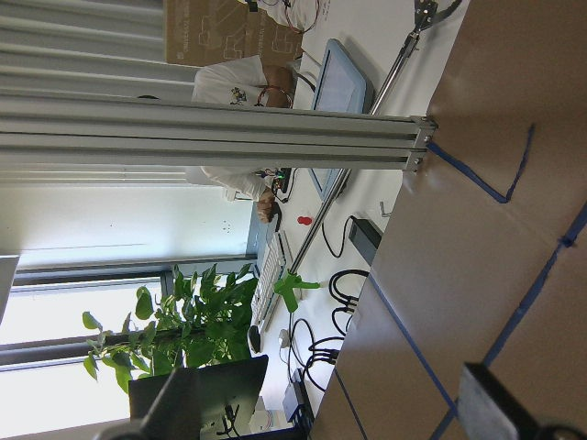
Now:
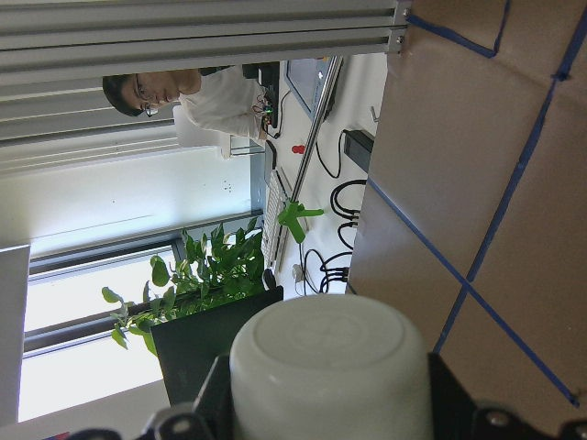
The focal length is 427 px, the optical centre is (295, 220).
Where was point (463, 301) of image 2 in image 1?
[448, 424]
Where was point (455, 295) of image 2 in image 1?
[441, 416]
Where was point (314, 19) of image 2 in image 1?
[340, 137]
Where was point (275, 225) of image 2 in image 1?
[269, 286]
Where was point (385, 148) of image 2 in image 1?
[391, 252]
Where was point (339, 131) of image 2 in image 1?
[347, 215]
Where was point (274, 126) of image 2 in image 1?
[284, 191]
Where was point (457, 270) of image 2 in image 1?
[446, 391]
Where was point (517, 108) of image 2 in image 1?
[522, 257]
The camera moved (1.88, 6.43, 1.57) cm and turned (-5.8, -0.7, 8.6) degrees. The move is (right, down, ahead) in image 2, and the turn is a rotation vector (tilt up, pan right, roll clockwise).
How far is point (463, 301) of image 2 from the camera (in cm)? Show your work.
Match in image 1: (448, 424)
Lens distortion: small
With the camera's turn undone = (448, 424) rotated by (5.8, 0.7, -8.6) degrees = (473, 350)
Disparity in y = 350 − 301 = 49 px
Pixels from centre = 350 − 220 = 130 px
Depth = (focal length × move down − pixels from centre × move ahead) / disparity = (427 × 6.43 − 130 × 1.57) / 49 = (2745.61 − 204.1) / 49 = 2541.51 / 49 = 51.9 cm
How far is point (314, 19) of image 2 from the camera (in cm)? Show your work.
Match in image 1: (340, 137)
Lens distortion: small
With the camera's turn undone = (340, 137) rotated by (5.8, 0.7, -8.6) degrees = (330, 85)
Disparity in y = 85 − 19 = 66 px
Pixels from centre = 85 − 220 = -135 px
Depth = (focal length × move down − pixels from centre × move ahead) / disparity = (427 × 6.43 − (-135) × 1.57) / 66 = (2745.61 − (-211.95)) / 66 = 2957.56 / 66 = 44.8 cm
